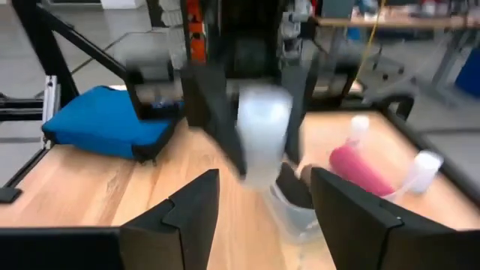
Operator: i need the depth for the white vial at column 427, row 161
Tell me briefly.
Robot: Looking through the camera, the white vial at column 427, row 161 is about 35.8 centimeters away.
